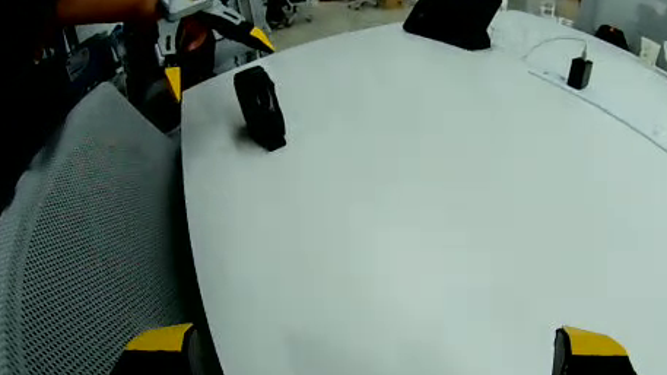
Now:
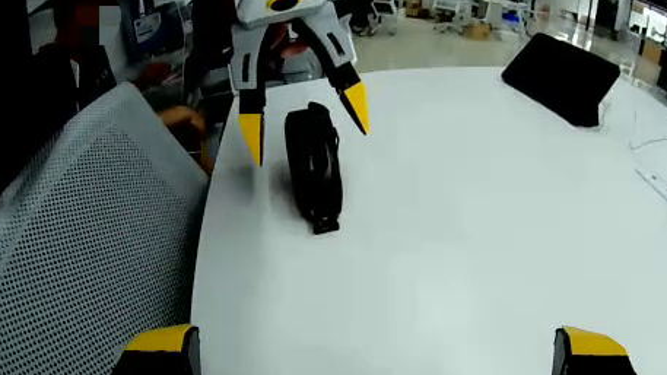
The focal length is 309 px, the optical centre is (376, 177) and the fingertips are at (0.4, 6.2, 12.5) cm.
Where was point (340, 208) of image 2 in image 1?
[284, 132]
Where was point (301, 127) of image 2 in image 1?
[246, 81]
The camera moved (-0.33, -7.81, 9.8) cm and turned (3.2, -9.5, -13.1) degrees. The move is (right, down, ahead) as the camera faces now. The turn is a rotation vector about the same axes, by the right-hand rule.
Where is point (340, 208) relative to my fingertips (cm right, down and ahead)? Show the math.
Same point in image 1: (284, 132)
Lens distortion: small
Corrected for the turn = (284, 132) rotated by (-3.2, 9.5, 13.1) degrees = (348, 137)
Parallax in y = 137 - 208 = -71 px
Pixels from centre = 137 - 177 = -40 px
Depth = (focal length * move down - pixels from centre * move ahead) / parallax = (309 * (-7.81) - (-40) * 9.8) / (-71) = (-2413.29 - (-392)) / (-71) = -2021.29 / (-71) = 28.5 cm
Right of the camera: about -3.4 cm
Down from the camera: about 3.0 cm
Offset = (right, down, depth) - fingertips = (-3.4, 3.0, 28.5) - (0.4, 6.2, 12.5) = (-3.8, -3.2, 16.0) cm
Would closing now pinch that exact spot? no
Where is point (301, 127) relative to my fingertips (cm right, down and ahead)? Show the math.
Same point in image 1: (246, 81)
Lens distortion: too large to triangulate
Depth: about 27.7 cm
Right of the camera: about -7.0 cm
Down from the camera: about -4.6 cm
Offset = (right, down, depth) - fingertips = (-7.0, -4.6, 27.7) - (0.4, 6.2, 12.5) = (-7.4, -10.8, 15.2) cm
Would closing now pinch that exact spot? no
